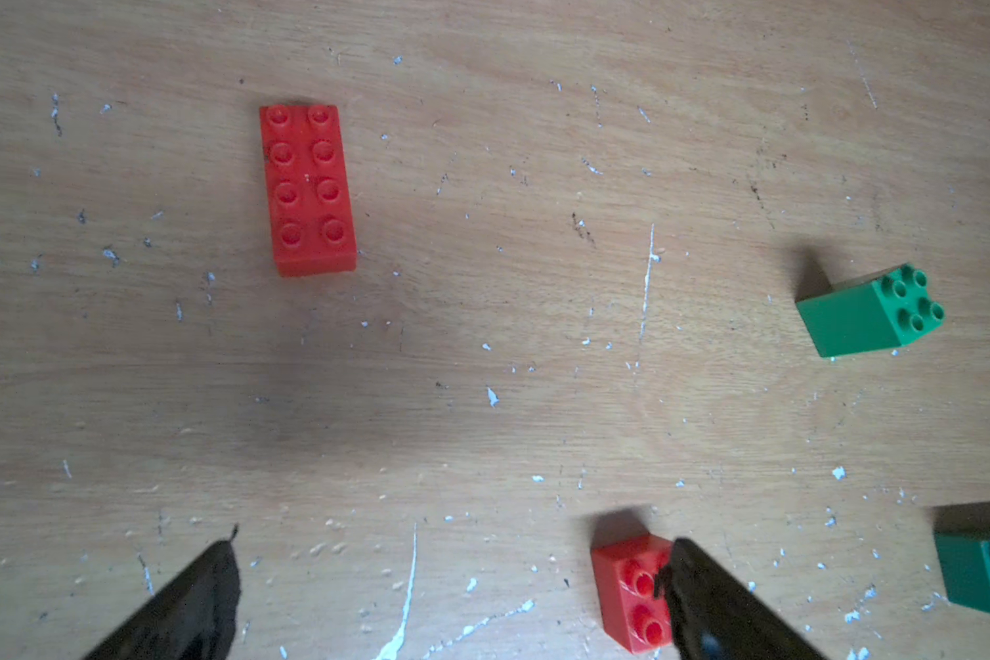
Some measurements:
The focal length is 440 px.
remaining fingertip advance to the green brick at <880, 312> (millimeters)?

roughly 128 millimeters

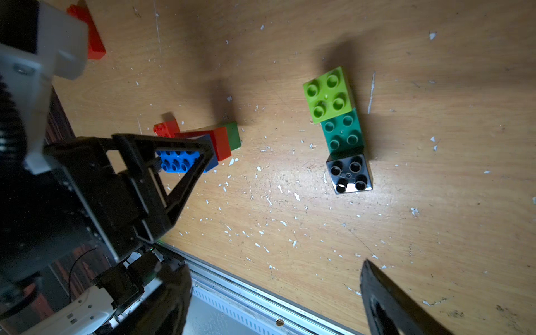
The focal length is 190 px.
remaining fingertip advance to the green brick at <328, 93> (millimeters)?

roughly 90 millimeters

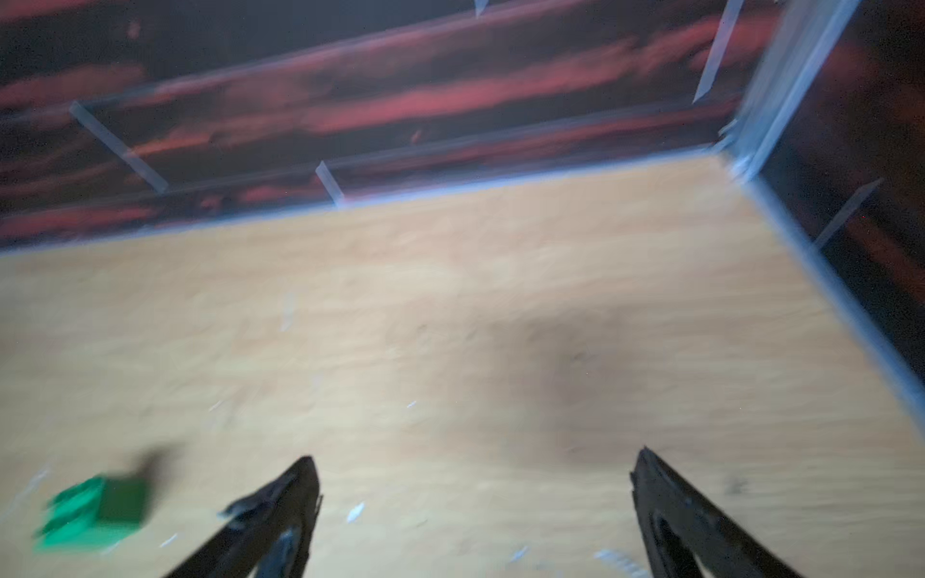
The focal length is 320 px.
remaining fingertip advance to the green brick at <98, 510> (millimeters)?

roughly 68 millimeters

